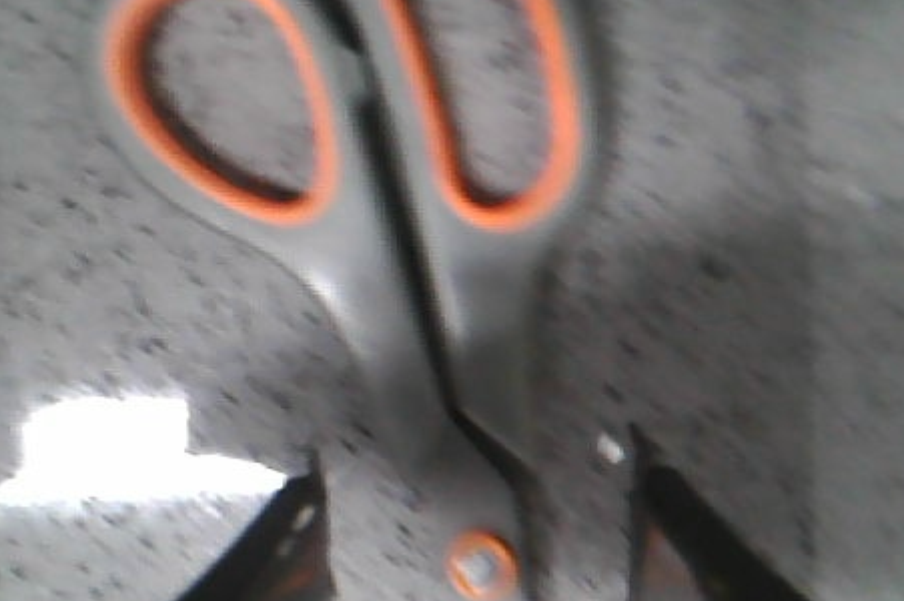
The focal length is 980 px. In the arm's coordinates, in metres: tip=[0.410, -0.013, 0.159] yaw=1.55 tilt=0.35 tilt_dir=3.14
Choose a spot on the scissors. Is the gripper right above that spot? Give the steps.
Scissors: pixel (439, 337)
Going straight down, the gripper lands at: (486, 473)
Offset right in the image ≈ -0.006 m
Offset up in the image ≈ 0.022 m
Image right, in the arm's axes = (cos(yaw), sin(yaw)) = (cos(1.55), sin(1.55)) = (0.021, 1.000)
Image up, in the arm's axes = (-sin(yaw), cos(yaw)) = (-1.000, 0.021)
Move = offset right × image right + offset up × image up = -0.006 × (0.021, 1.000) + 0.022 × (-1.000, 0.021) = (-0.022, -0.006) m
Goal = tip + move = (0.410, -0.013) + (-0.022, -0.006) = (0.388, -0.019) m
Distance to move = √((-0.022)² + (-0.006)²) = 0.023 m
Lined up (within 0.02 m)? 0.023 ≥ 0.02, so no
